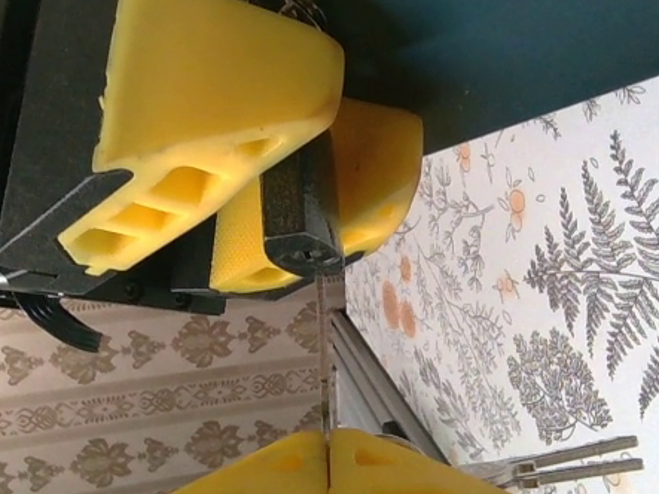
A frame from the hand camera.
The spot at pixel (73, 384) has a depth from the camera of 663 mm.
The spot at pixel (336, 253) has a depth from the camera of 101 mm.
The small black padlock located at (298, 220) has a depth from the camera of 95 mm.
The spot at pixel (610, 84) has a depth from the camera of 70 mm.
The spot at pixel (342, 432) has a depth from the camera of 88 mm.
